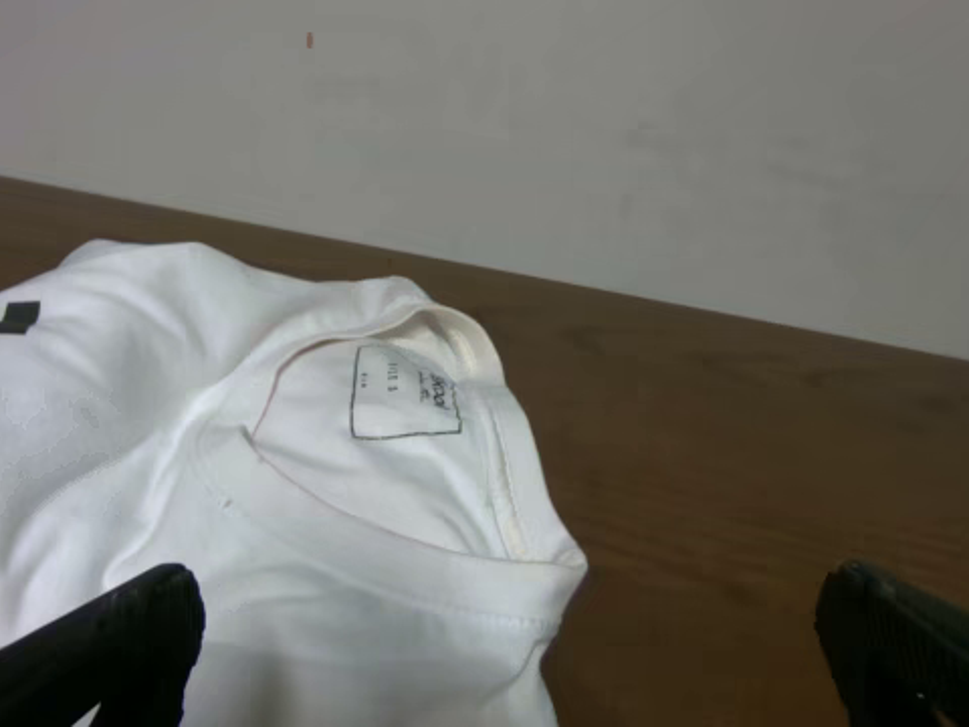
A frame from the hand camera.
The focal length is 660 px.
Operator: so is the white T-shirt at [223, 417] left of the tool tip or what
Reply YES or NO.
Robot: YES
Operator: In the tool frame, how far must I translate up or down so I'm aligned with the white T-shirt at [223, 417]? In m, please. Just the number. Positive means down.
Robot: 0.049
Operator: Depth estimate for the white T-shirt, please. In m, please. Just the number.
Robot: 0.237
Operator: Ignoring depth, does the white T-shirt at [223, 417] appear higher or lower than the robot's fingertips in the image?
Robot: higher
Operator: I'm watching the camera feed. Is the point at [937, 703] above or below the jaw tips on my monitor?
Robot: below
